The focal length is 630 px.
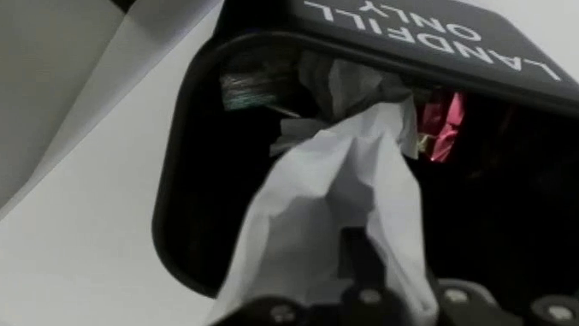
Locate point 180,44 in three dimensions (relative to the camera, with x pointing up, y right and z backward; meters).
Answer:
(0.072, -0.067, -0.388)

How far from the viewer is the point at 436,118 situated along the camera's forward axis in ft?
1.347

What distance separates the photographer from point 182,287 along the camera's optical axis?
0.505 metres

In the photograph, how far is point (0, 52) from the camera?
0.718 meters

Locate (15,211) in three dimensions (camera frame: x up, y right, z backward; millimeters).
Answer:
(-36, -205, -458)

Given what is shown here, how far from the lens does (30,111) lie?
2.324 feet

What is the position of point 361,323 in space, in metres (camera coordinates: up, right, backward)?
(-0.030, 0.013, -0.115)

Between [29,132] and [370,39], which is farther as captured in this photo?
[29,132]

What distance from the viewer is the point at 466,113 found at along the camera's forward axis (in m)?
0.409

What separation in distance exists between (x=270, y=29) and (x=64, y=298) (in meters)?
0.376

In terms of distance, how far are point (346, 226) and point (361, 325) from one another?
56 millimetres

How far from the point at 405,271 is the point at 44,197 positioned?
0.371 m

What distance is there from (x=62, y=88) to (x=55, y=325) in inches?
14.15

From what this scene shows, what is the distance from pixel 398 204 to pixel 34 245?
15.50 inches

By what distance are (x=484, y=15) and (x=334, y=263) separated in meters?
0.221

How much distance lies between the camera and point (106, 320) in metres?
0.522

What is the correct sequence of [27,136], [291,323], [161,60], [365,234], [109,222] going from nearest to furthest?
[291,323]
[365,234]
[161,60]
[109,222]
[27,136]

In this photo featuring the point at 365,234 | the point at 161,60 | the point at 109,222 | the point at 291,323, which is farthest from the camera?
the point at 109,222

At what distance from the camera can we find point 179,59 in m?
0.394

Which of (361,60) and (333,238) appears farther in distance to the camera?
(361,60)

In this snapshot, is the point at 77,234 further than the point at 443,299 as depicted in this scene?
Yes

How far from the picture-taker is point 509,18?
390mm

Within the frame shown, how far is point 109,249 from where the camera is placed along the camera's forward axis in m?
0.480
